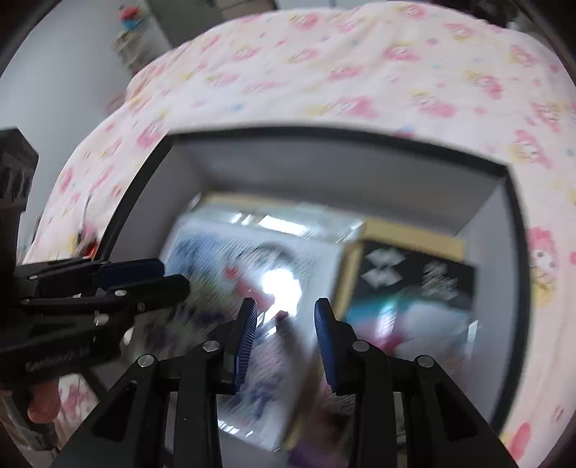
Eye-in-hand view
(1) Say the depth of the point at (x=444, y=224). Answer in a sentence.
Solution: The depth is 165 mm.
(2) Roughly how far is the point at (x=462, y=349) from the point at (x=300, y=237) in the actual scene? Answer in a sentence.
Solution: I get 152 mm.
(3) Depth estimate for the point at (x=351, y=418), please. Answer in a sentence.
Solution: The point at (x=351, y=418) sits about 108 mm away.
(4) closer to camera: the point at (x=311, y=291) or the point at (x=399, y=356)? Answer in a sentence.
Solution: I'd say the point at (x=399, y=356).
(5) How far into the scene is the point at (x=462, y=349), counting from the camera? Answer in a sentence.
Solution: It's roughly 104 mm from the lens.
